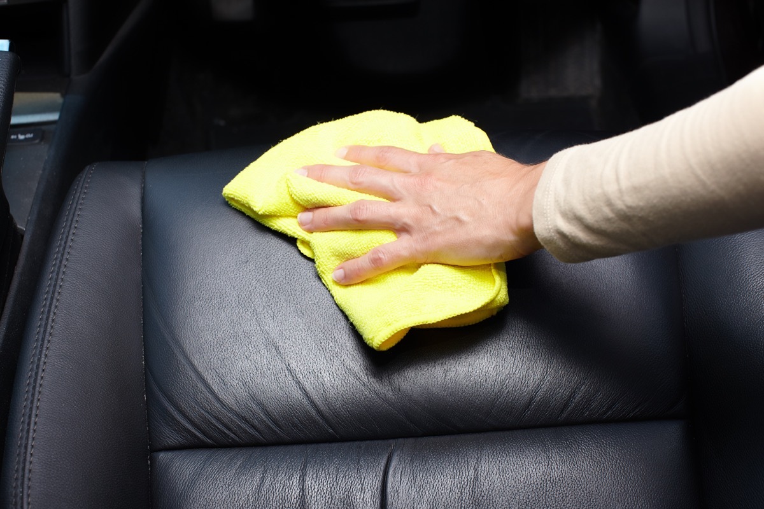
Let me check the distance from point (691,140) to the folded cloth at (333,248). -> Looks like 290 millimeters.
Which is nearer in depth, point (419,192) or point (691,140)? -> Point (691,140), by the look of it.
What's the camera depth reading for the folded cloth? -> Looks like 778 millimeters.
